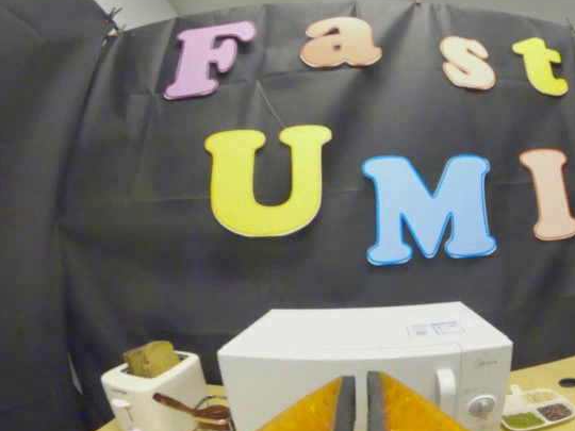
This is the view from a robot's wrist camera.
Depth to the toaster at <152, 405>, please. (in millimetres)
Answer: It's 498 mm away.
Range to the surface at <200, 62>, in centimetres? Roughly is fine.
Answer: The camera is 107 cm from the surface at <200, 62>.
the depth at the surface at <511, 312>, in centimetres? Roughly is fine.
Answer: That's 76 cm.
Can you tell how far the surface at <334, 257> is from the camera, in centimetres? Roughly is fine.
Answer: It's about 87 cm away.
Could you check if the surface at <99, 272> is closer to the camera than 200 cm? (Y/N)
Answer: Y
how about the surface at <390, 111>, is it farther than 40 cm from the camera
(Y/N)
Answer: Y
